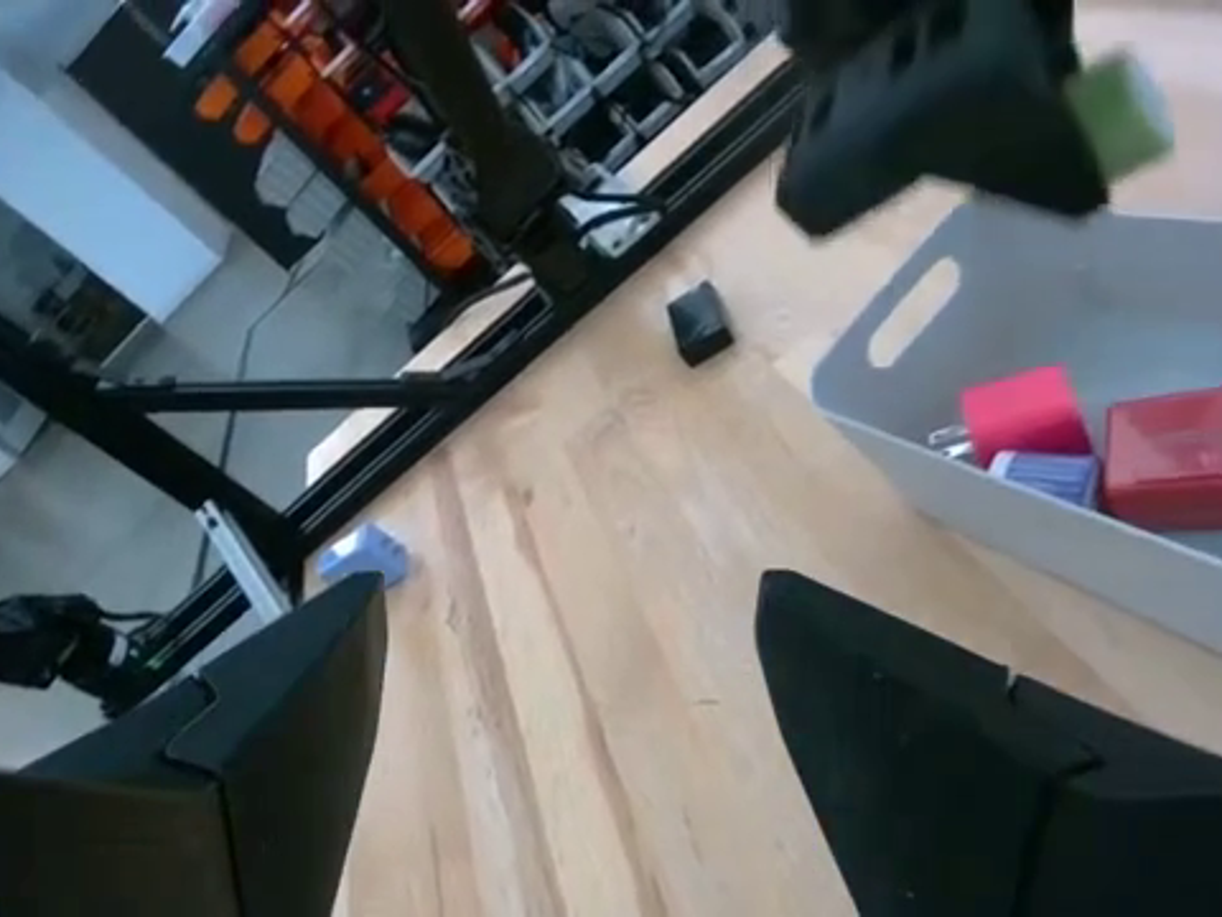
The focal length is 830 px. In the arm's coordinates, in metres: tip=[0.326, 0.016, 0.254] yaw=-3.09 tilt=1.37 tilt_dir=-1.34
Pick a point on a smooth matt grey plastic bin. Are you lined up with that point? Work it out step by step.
Smooth matt grey plastic bin: at (1151, 301)
Going straight down, the gripper lands: below the image
Gap right in the image ≈ 0.155 m
Gap up in the image ≈ 0.240 m
Image right, in the arm's axes = (cos(yaw), sin(yaw)) = (cos(-3.09), sin(-3.09)) = (-0.999, -0.052)
Image up, in the arm's axes = (-sin(yaw), cos(yaw)) = (0.052, -0.999)
Move = gap right × image right + gap up × image up = 0.155 × (-0.999, -0.052) + 0.240 × (0.052, -0.999) = (-0.142, -0.248) m
New position = tip + move = (0.326, 0.016) + (-0.142, -0.248) = (0.184, -0.232) m
Length of the move = √((-0.142)² + (-0.248)²) = 0.286 m
Lined up (within 0.02 m)? 0.286 ≥ 0.02, so no
